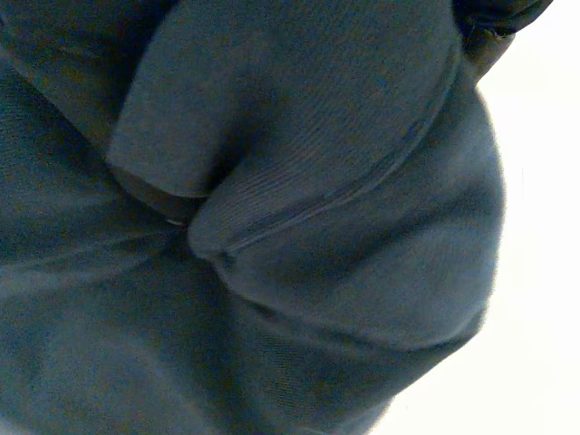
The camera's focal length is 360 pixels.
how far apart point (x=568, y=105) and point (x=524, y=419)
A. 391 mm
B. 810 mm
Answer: A. 391 mm
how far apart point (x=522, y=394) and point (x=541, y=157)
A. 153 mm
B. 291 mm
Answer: B. 291 mm
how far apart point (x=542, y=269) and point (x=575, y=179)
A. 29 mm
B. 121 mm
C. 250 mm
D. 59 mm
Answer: B. 121 mm
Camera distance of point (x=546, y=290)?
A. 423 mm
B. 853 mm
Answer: A. 423 mm
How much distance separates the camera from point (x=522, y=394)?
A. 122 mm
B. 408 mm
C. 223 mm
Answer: B. 408 mm
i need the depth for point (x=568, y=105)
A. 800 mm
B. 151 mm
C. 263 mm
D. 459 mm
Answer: D. 459 mm
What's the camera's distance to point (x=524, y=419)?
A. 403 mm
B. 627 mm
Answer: A. 403 mm
